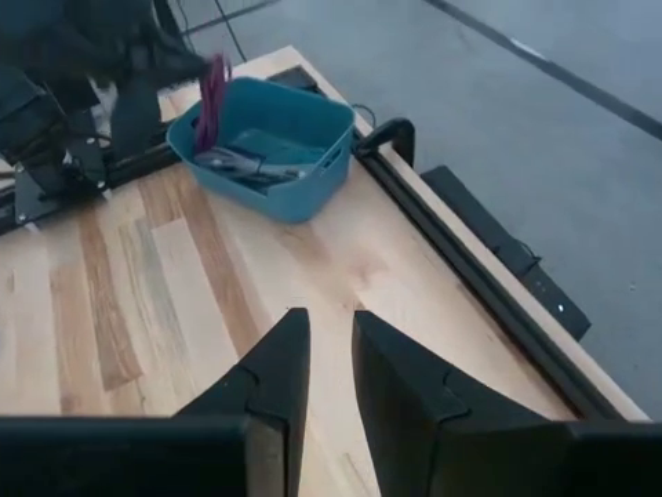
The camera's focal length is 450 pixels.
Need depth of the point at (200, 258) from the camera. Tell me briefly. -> The camera is 0.498 m from the point at (200, 258).
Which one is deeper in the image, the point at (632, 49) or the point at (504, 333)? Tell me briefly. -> The point at (632, 49) is deeper.
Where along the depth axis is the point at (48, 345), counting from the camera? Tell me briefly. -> The camera is 0.445 m from the point at (48, 345).
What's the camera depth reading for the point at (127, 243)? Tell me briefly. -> 0.523 m or so.
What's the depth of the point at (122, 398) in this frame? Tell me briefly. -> 0.404 m, roughly.
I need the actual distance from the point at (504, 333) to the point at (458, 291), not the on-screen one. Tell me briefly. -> Somewhere around 0.055 m.
